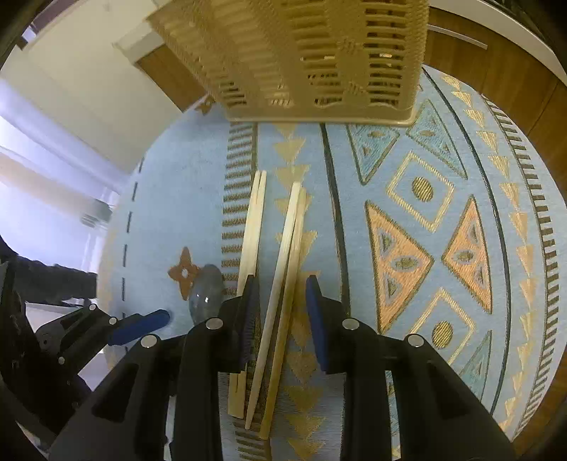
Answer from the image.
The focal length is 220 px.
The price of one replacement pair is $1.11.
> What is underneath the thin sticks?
The thin sticks are lying on a patterned cloth.
> I'd like the distance from the camera to the point at (x=366, y=196).
14.6 centimetres
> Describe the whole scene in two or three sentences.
Several thin, light-coloured sticks that look like chopsticks lie on a blue-grey cloth with orange and yellow geometric patterns. A yellowish container with rows of slots stands at the top, and a rounded grey object sits to the left of the sticks. Black gripper parts reach in from the lower edge.
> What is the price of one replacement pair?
One replacement pair costs $1.11.
> Depth of the spoon bowl @ (x=207, y=290) from the viewer?
16.3 centimetres
> Of the two, the point at (x=336, y=127) and the point at (x=102, y=154), which one is farther back?
The point at (x=102, y=154)
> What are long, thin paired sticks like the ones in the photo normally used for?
Picking up food
> distance camera the point at (x=184, y=138)
22.7 centimetres
